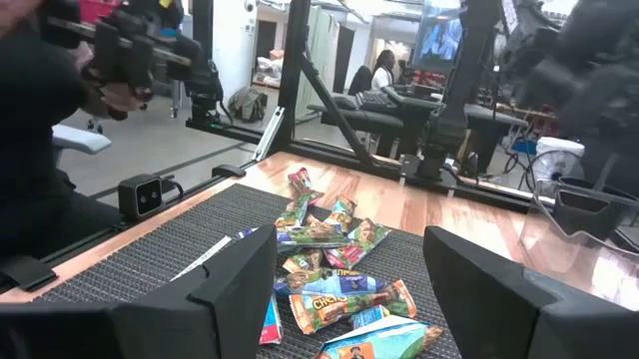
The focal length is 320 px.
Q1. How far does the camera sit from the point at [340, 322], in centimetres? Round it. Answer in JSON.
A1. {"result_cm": 31}

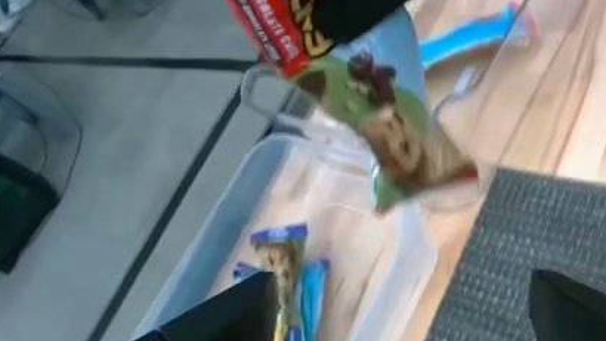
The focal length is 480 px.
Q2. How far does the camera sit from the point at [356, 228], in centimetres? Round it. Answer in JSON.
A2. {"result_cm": 36}

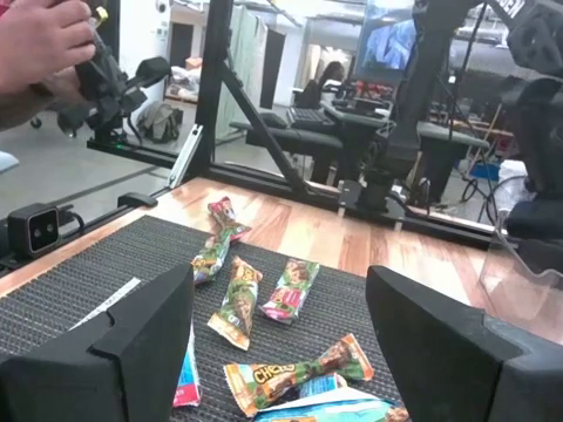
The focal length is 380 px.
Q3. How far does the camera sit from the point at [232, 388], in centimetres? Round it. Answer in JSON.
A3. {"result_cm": 29}

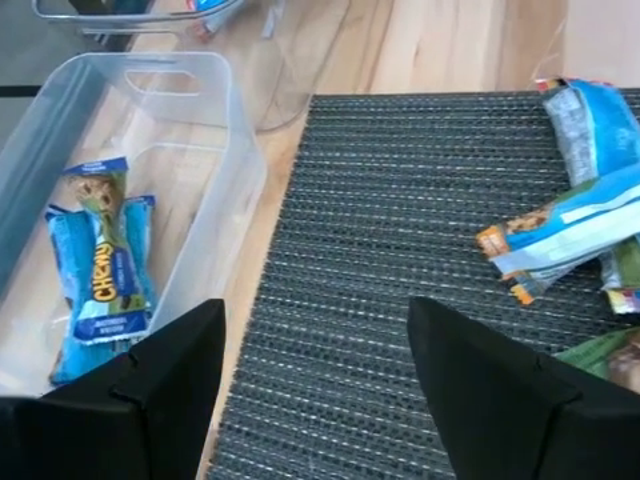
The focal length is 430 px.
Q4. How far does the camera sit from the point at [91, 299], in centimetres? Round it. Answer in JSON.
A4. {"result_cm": 22}

